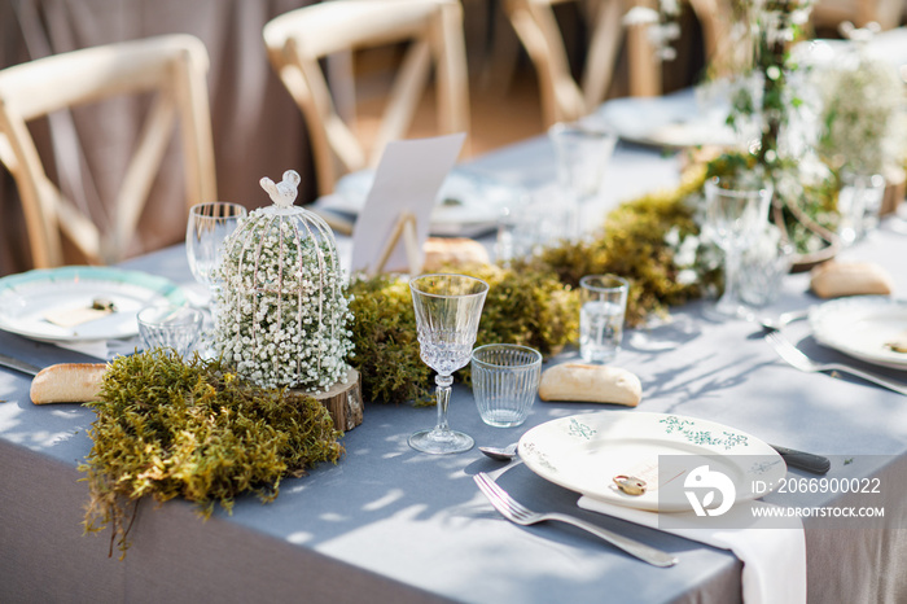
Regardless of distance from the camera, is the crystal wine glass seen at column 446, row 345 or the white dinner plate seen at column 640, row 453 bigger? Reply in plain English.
I think the white dinner plate.
